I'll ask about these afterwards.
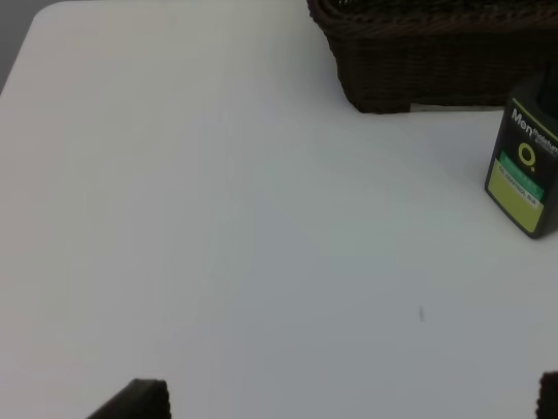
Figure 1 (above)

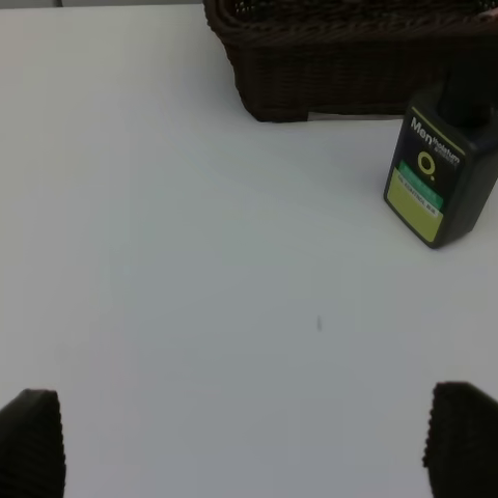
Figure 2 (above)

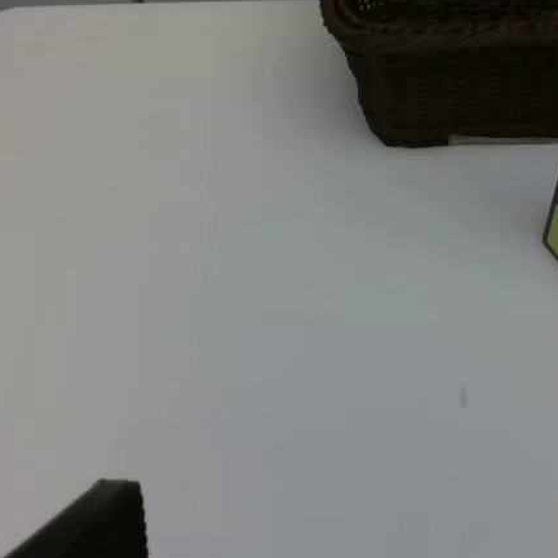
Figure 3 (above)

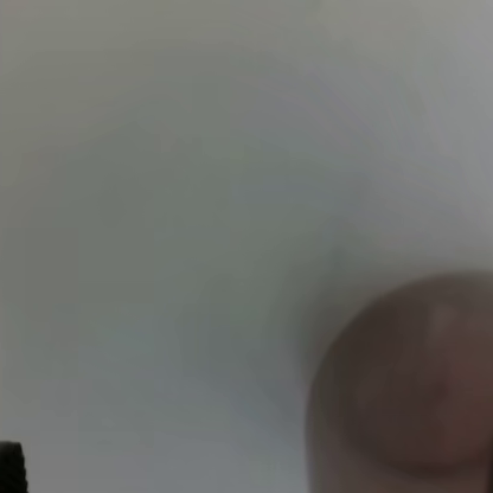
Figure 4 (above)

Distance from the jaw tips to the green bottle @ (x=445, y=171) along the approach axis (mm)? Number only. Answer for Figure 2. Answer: 269
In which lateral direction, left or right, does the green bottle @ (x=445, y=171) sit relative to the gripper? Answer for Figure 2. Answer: right
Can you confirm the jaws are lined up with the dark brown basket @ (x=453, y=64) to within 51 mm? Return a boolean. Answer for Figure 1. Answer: False
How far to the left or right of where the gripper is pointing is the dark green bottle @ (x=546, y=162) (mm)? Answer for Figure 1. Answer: right 127
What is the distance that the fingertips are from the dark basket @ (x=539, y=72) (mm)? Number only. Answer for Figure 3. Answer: 396
